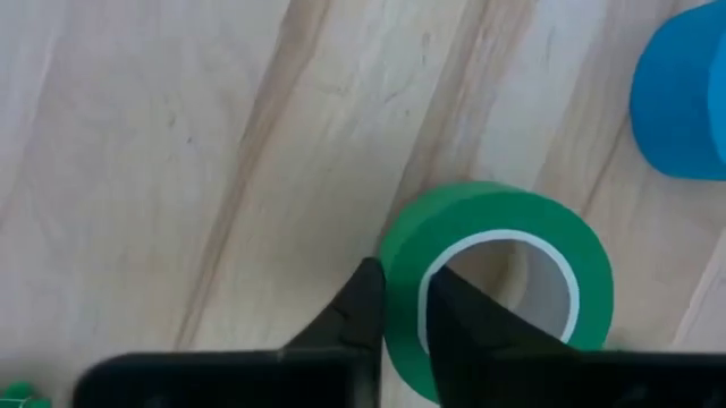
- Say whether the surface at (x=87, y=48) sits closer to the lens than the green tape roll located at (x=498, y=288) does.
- yes
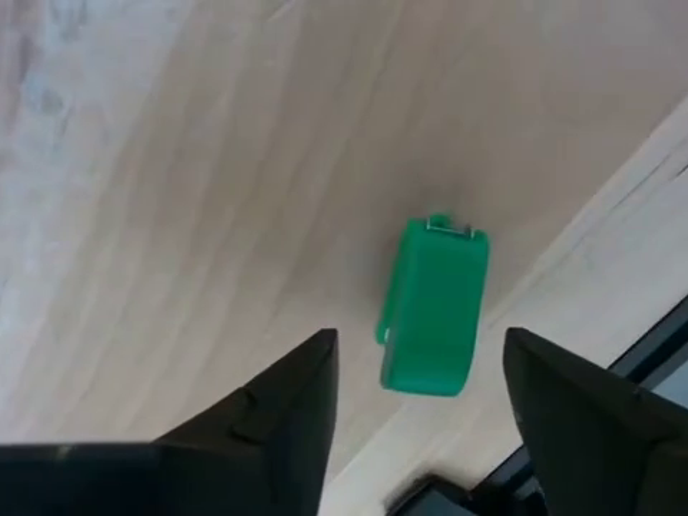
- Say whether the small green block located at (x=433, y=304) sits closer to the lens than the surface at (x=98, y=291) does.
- yes
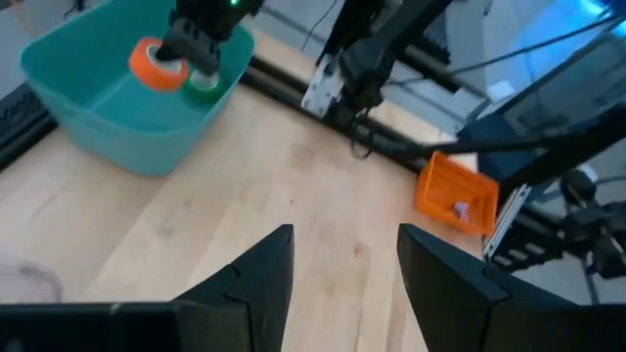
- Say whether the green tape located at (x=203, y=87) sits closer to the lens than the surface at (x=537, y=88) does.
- yes
